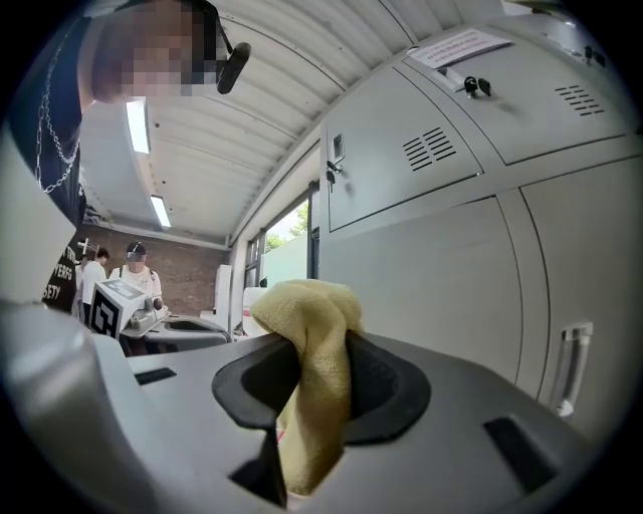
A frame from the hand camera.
Depth reading at the spot at 360,269? Answer in a sentence. Answer: As far as I can tell, the spot at 360,269 is 0.7 ft from the camera.
Is the distance from the camera to the spot at 392,311 greater than the distance to the spot at 309,221? (Y/N) Answer: N.
Who is nearer to the camera, the spot at 242,373 or the spot at 230,169? Answer in a sentence. Answer: Looking at the spot at 242,373 and the spot at 230,169, what sits nearer the lens is the spot at 242,373.
